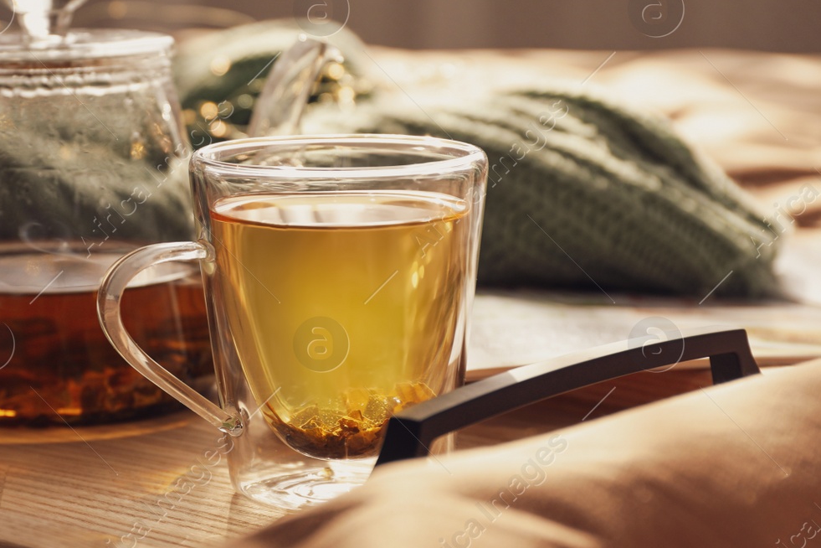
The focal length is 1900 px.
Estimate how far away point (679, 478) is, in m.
0.445
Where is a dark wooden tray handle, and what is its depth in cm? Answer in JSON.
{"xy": [559, 383], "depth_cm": 48.6}
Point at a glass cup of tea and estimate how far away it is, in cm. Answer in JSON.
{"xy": [320, 297], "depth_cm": 50.2}
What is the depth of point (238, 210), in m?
0.509
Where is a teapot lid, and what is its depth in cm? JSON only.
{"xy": [47, 21], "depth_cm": 59.2}
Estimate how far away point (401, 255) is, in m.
0.499
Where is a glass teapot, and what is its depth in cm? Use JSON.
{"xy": [31, 214], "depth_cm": 57.6}
